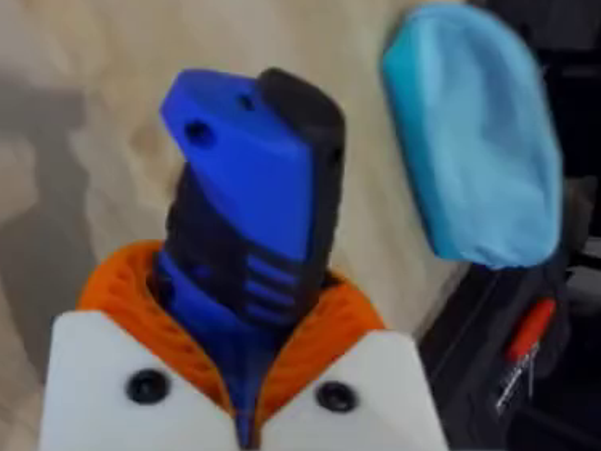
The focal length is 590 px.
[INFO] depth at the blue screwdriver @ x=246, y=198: 14.2 cm.
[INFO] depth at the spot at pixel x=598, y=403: 132.9 cm.
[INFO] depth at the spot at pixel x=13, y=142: 24.1 cm.
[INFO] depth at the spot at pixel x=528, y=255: 48.8 cm.
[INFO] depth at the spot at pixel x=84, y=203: 27.1 cm.
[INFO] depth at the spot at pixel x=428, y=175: 46.0 cm.
